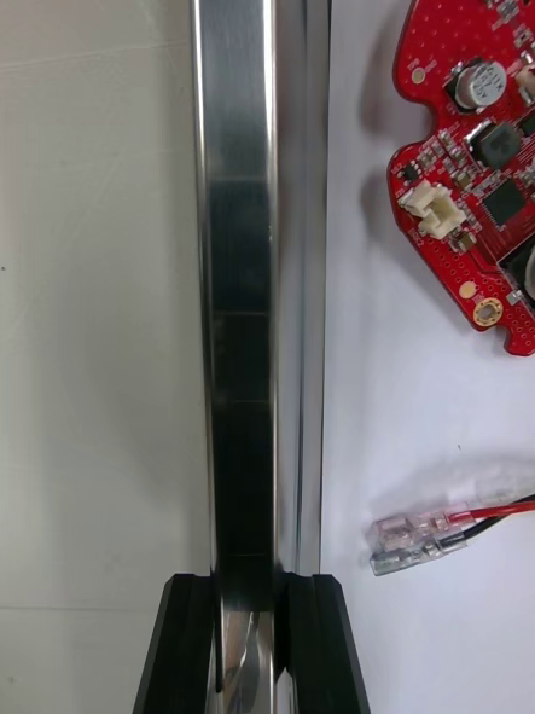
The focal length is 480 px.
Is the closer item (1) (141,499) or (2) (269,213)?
(2) (269,213)

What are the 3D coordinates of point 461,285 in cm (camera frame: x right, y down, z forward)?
(3.7, -1.4, 9.2)

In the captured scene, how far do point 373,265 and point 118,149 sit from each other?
0.180 feet

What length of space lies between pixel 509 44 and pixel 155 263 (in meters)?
0.072

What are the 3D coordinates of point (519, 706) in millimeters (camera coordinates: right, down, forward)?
(70, 97, 132)

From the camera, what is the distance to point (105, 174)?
0.092 m

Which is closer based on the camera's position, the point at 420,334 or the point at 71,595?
the point at 420,334

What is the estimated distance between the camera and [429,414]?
0.107 m

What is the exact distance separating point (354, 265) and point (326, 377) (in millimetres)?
24

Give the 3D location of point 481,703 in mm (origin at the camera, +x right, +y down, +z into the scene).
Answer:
(59, 96, 132)

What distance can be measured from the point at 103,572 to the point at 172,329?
0.223ft

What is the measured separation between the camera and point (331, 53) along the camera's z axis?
8.6 centimetres

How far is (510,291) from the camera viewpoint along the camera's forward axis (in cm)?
9.3

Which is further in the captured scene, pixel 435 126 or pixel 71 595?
pixel 71 595

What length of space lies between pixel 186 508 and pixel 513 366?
81 mm

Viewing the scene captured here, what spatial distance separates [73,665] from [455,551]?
0.356ft

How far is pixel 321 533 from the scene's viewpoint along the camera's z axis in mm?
115

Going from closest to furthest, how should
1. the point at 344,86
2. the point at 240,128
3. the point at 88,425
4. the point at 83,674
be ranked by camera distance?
the point at 240,128
the point at 344,86
the point at 88,425
the point at 83,674

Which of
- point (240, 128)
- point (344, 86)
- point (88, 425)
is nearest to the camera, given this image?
point (240, 128)

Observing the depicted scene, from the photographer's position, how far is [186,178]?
0.093 m

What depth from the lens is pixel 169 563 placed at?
0.394 ft

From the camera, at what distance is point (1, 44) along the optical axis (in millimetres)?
86

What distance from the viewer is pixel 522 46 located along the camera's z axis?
7.6 centimetres
